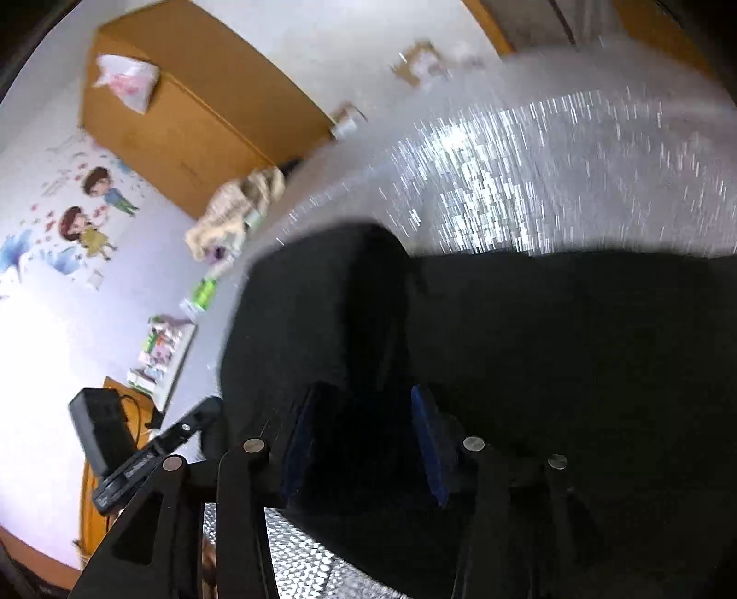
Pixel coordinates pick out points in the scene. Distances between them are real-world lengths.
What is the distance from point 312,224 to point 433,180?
17.6 centimetres

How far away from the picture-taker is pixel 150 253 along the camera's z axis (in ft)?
4.133

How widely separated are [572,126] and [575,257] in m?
0.155

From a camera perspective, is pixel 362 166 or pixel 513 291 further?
pixel 362 166

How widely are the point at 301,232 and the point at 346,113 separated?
1230mm

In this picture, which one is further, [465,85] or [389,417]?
[465,85]

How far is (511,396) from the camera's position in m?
0.108

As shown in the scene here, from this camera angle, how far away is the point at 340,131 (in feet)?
4.071

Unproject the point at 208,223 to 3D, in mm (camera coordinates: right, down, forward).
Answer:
(-613, -362, 940)

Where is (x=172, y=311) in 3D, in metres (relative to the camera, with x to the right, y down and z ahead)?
(-1.097, -0.031, 1.346)

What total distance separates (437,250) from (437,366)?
8.6 centimetres

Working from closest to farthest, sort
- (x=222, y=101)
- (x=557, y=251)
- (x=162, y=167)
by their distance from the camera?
(x=557, y=251) < (x=222, y=101) < (x=162, y=167)

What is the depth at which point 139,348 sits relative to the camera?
116.9cm

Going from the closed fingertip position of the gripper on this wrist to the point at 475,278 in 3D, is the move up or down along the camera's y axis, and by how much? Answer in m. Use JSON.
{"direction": "up", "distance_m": 0.058}

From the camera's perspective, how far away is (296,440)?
8.0 cm

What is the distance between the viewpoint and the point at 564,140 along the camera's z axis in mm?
154

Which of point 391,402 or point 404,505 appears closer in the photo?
point 404,505

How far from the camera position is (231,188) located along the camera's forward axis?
32.55 inches

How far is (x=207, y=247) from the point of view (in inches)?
40.34

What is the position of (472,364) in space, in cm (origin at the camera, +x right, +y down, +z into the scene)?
(5.0, 2.3, 12.7)

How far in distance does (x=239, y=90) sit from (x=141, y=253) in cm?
102.4

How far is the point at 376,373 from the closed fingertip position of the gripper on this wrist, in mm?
17

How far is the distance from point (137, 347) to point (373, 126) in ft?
4.996

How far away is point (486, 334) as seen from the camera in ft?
0.428

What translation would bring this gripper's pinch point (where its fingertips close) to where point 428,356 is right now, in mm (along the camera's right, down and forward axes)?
(31, -16, 14)

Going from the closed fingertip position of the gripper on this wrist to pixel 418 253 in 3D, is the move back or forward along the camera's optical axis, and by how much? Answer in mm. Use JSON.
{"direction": "forward", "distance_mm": 66}

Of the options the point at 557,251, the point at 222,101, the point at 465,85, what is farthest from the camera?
the point at 222,101
